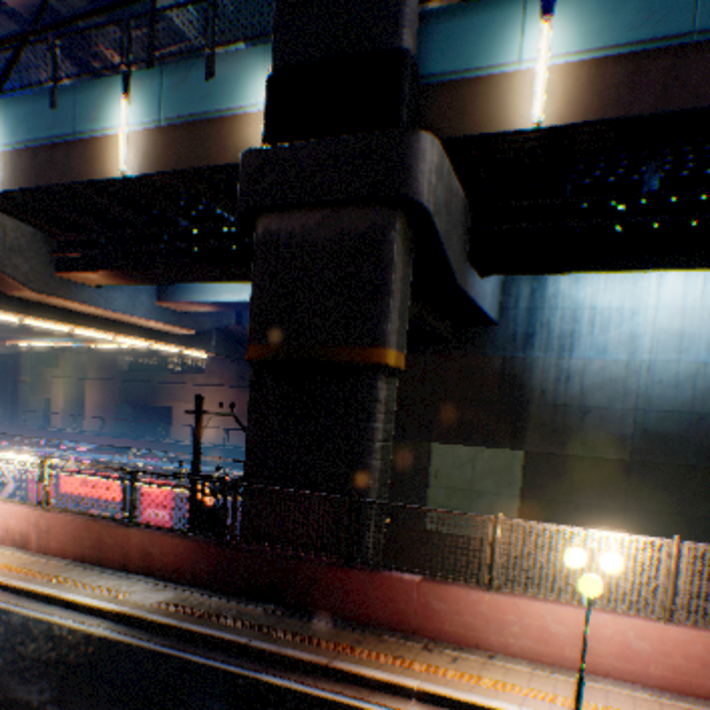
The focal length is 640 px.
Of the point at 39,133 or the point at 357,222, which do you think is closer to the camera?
the point at 357,222

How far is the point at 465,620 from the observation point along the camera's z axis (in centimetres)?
1028

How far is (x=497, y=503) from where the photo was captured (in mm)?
21167

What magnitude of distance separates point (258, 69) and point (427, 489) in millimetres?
13582

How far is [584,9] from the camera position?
43.5ft

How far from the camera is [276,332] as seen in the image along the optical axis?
45.7 feet

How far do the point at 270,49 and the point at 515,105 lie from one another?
5.77 m

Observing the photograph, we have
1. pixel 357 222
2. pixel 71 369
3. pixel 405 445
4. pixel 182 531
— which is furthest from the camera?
pixel 71 369

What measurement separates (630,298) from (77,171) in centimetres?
1621

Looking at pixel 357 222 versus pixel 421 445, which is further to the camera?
pixel 421 445

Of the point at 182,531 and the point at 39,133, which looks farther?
the point at 39,133

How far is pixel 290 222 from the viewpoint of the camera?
14.1 m

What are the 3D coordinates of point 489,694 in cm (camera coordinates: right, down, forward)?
(187, 473, 848)

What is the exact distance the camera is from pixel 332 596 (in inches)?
438

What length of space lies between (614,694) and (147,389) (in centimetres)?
6338

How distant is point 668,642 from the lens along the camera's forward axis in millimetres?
9273

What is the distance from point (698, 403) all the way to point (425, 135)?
1199cm

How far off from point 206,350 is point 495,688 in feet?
86.9

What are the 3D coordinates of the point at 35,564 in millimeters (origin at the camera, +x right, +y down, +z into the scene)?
(-6960, 4545, 12868)

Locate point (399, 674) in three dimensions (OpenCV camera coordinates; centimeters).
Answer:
(65, 468, 886)

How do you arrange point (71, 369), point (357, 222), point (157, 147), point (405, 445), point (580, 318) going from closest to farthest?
point (357, 222)
point (157, 147)
point (580, 318)
point (405, 445)
point (71, 369)

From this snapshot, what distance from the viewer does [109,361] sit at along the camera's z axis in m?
68.7

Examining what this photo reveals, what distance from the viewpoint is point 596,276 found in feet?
69.2
